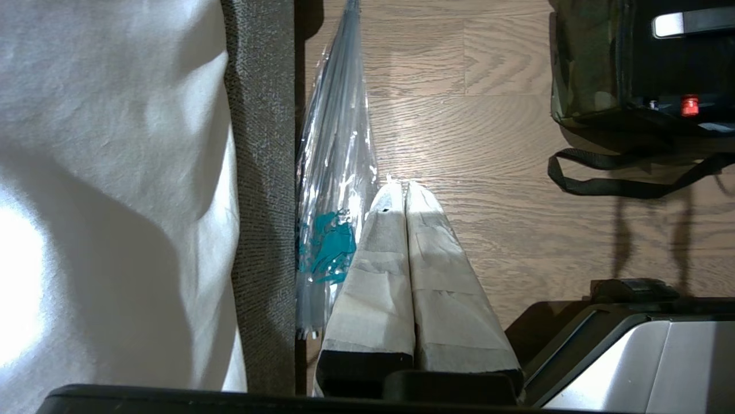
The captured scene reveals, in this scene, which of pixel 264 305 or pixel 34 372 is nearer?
pixel 34 372

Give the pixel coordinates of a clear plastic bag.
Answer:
(333,172)

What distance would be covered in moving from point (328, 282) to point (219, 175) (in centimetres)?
27.0

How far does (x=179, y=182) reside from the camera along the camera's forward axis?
0.716ft

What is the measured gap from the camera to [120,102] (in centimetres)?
17.7

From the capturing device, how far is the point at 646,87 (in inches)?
17.25

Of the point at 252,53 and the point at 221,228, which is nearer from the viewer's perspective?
the point at 221,228

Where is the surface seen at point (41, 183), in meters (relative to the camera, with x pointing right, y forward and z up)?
(-0.121, 0.139, 0.010)

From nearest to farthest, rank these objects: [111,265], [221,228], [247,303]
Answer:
[111,265] → [221,228] → [247,303]

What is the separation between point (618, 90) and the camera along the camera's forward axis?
0.445 m

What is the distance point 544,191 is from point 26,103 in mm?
612

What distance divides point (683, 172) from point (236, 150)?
26.03 inches

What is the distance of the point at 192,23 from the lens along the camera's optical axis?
0.772 feet

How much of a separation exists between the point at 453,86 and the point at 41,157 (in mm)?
573

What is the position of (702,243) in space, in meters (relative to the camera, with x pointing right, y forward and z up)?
(0.526, 0.575, -0.052)

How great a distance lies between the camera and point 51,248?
0.461ft

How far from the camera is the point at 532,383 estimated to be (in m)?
0.390

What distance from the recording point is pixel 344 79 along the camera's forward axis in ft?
1.936
